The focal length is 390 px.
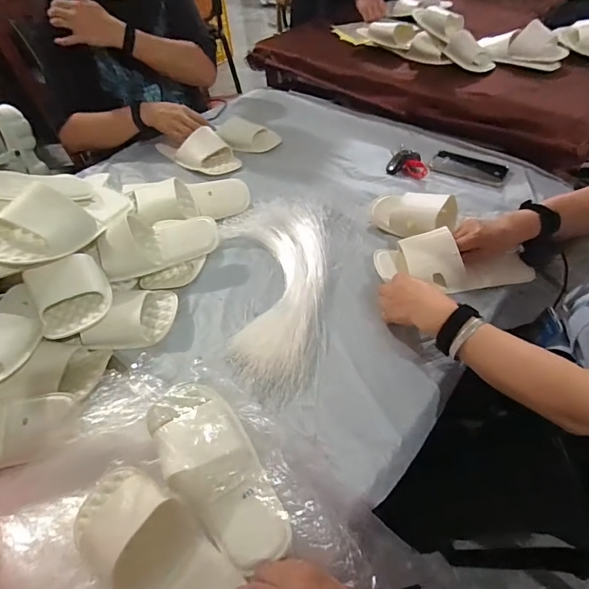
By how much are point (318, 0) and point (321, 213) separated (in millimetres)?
868

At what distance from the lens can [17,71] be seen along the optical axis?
1257mm

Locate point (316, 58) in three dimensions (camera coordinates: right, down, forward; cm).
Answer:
(6.3, -64.0, 109.2)

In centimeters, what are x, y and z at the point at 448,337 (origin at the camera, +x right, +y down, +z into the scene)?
(20.2, 5.7, 49.6)

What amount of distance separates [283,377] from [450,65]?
2.916 ft

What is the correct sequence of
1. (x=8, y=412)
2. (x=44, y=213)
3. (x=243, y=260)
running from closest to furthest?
(x=8, y=412)
(x=44, y=213)
(x=243, y=260)

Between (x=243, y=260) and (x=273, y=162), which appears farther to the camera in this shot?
(x=273, y=162)

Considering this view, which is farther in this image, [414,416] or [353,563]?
[414,416]

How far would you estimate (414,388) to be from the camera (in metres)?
0.55

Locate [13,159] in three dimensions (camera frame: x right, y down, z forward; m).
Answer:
(-0.729, -0.348, 1.078)

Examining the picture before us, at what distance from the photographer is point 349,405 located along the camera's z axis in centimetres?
53.9

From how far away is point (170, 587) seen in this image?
39.7 centimetres

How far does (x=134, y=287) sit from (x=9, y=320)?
0.608 ft

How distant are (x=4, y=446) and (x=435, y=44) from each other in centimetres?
116.6

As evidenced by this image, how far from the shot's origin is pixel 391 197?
756 mm

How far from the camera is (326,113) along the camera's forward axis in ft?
3.43

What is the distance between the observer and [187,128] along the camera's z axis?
3.090ft

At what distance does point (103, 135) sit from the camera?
985 mm

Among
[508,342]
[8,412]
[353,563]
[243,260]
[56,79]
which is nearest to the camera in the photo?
[353,563]

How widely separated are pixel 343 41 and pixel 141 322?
0.99 meters

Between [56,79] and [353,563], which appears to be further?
[56,79]

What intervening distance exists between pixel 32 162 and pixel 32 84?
34.9 cm

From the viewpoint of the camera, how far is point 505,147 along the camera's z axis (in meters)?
0.85
